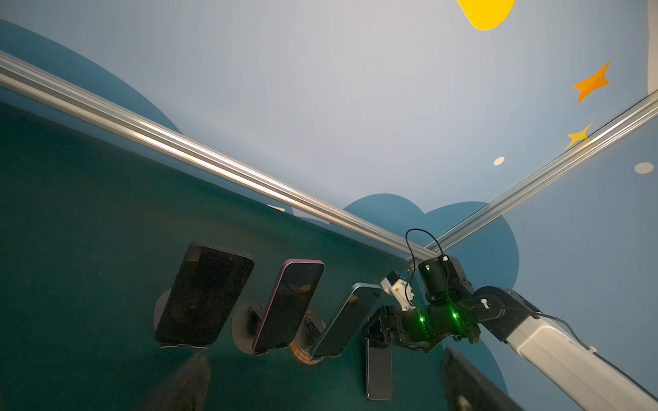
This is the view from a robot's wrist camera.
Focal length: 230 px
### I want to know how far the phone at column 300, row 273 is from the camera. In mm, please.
306

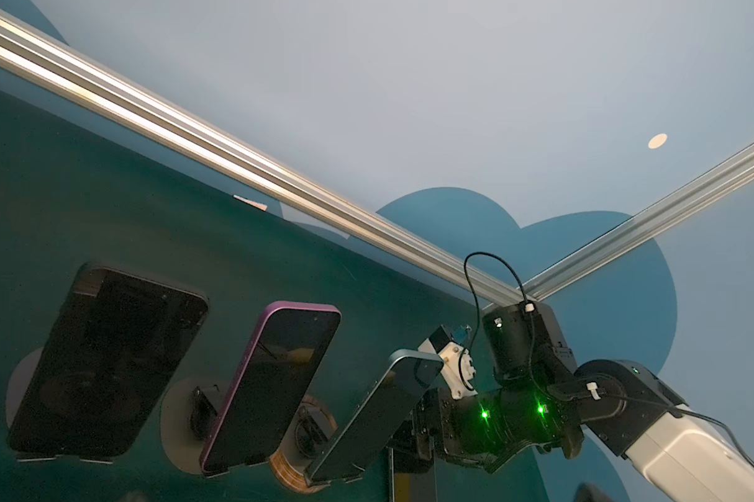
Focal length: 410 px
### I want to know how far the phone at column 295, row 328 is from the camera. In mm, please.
296

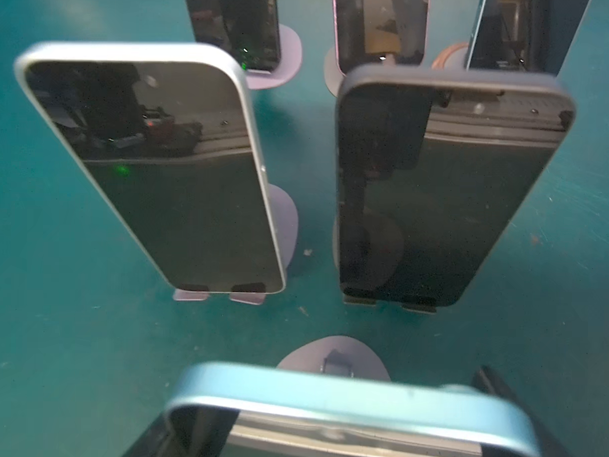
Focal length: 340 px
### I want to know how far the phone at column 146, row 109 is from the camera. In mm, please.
112

